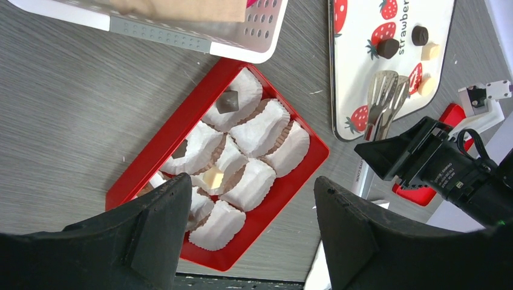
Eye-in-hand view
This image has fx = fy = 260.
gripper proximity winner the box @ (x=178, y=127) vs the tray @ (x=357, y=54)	box
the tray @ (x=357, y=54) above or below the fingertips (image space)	above
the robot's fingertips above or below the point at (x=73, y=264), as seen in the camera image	above
